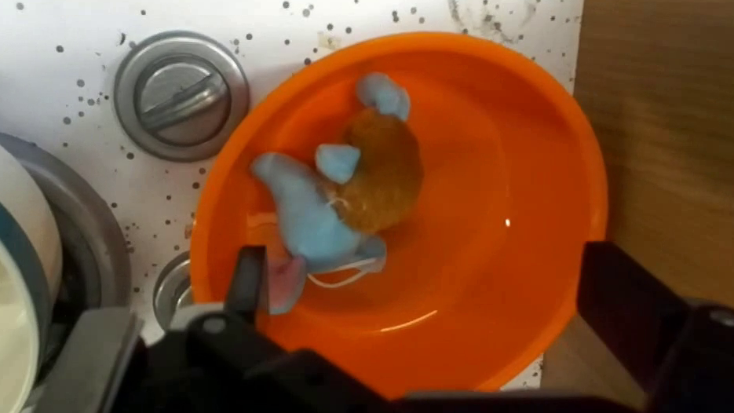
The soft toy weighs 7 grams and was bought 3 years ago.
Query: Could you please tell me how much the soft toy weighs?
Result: 7 grams
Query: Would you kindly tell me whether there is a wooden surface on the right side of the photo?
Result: Yes, there is a brown wooden surface on the right side.
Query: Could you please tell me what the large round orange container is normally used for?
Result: It is normally used for holding things such as food or small items.
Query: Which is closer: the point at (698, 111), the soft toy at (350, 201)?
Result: Looks like the point at (698, 111).
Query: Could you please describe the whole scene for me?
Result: An orange bowl holding a light blue and brown soft toy sits on a white, dark-speckled surface beside a brown wooden one. A round metal fitting and part of a pale, dark-rimmed container are visible on the left. Black gripper parts show along the bottom and right edges.
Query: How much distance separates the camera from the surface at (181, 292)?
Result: Around 27.5 cm.
